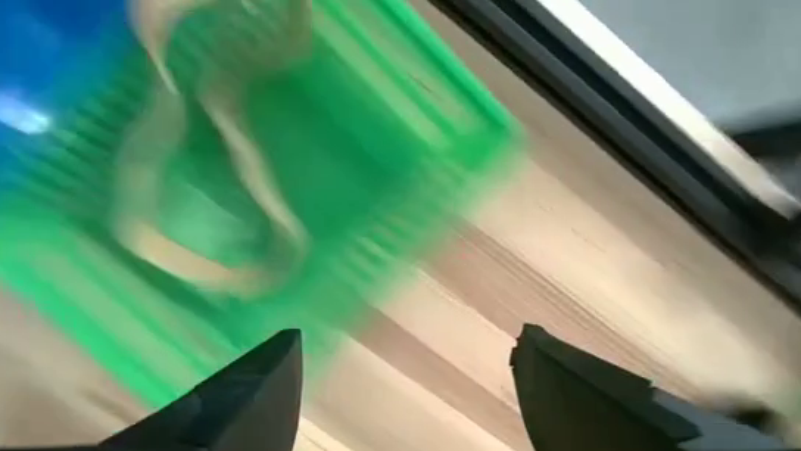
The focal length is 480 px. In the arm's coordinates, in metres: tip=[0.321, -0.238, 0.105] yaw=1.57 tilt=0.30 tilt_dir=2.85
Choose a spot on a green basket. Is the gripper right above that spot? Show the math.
Green basket: at (330, 176)
Where the gripper would land: (370, 292)
Error right in the picture ~ -0.018 m
Error up in the picture ~ 0.052 m
Picture right, in the arm's axes = (cos(yaw), sin(yaw)) = (cos(1.57), sin(1.57)) = (0.001, 1.000)
Picture up, in the arm's axes = (-sin(yaw), cos(yaw)) = (-1.000, 0.001)
Move = error right * picture right + error up * picture up = -0.018 * (0.001, 1.000) + 0.052 * (-1.000, 0.001) = (-0.052, -0.018) m
New position = tip + move = (0.321, -0.238) + (-0.052, -0.018) = (0.269, -0.256) m
Distance to move = sqrt((-0.052)**2 + (-0.018)**2) = 0.055 m
Lined up (within 0.02 m)? 0.055 >= 0.02, so no
